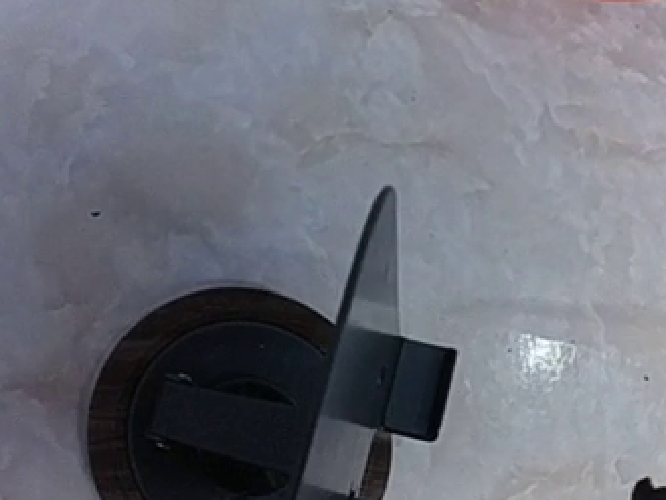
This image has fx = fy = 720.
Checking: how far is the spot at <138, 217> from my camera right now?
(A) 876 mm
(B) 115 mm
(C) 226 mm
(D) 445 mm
C
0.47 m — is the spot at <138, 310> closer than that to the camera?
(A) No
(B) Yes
B
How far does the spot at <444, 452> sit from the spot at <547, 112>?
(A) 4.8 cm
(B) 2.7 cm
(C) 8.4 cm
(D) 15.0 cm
D
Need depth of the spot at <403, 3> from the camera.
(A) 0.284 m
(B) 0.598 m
A
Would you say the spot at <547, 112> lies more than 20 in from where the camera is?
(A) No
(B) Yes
A
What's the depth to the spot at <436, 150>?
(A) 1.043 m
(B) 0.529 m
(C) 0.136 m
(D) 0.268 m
D
